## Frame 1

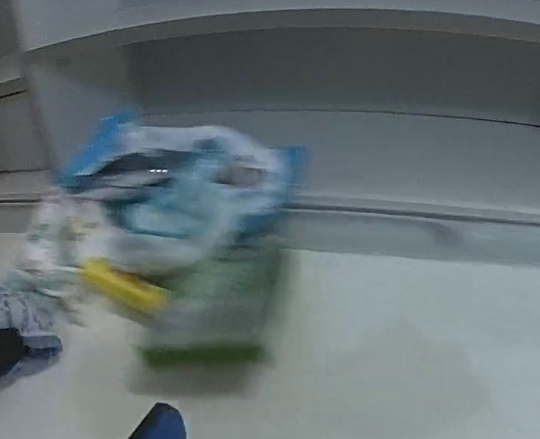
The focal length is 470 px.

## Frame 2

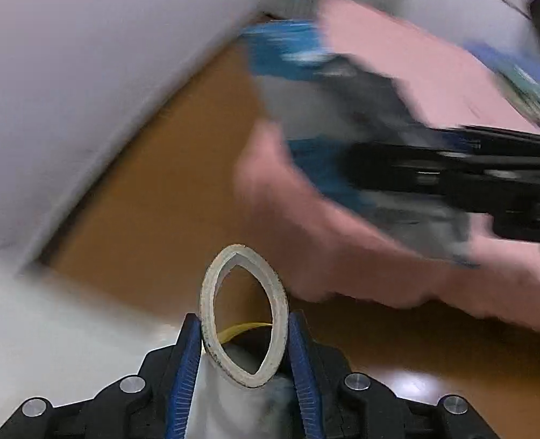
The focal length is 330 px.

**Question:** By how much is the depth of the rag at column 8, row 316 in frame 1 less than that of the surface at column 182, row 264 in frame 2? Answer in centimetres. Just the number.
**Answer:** 72.3

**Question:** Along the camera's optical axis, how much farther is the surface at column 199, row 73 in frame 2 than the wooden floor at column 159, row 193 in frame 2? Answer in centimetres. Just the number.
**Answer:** 54.3

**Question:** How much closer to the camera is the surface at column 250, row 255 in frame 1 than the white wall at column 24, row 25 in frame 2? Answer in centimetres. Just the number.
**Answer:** 21.5

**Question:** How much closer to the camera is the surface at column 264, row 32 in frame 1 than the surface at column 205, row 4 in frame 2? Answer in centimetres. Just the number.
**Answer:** 90.0

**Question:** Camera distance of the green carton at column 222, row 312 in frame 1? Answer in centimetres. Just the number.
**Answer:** 18.7

